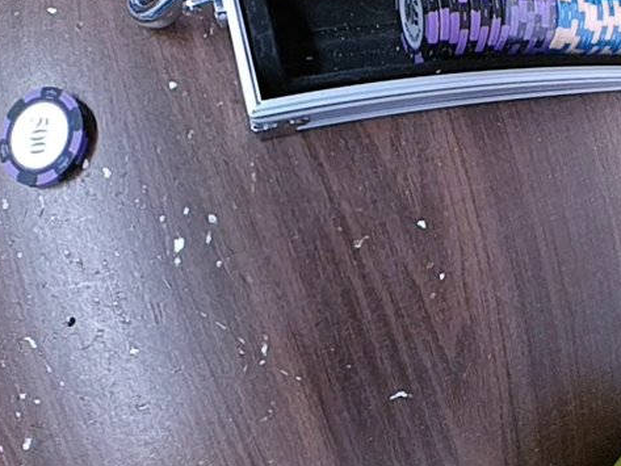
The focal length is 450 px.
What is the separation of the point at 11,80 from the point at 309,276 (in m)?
0.152

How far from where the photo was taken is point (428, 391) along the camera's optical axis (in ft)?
0.540

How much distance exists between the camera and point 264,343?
16.0cm

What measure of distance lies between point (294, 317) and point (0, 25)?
7.31 inches

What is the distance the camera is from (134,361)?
0.156 meters

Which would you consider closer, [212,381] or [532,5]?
[532,5]

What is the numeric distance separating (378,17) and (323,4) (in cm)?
2.3

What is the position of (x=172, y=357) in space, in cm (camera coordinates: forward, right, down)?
(15.7, -5.2, 4.6)

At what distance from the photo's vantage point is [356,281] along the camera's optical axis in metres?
0.164

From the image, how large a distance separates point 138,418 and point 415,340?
0.113 metres

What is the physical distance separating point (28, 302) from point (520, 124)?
0.709 ft

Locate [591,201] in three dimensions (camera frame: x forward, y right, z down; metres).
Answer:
(0.174, 0.127, -0.016)

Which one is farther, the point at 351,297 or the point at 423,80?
the point at 351,297

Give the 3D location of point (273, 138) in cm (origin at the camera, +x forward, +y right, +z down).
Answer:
(16.0, -1.3, -3.5)

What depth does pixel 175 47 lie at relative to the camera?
16.1 cm

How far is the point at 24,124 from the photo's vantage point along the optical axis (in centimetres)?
14.8

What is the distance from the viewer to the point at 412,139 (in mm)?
167

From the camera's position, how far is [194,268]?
15.9 centimetres

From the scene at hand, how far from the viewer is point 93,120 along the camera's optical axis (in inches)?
6.19

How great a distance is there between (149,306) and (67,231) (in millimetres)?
44
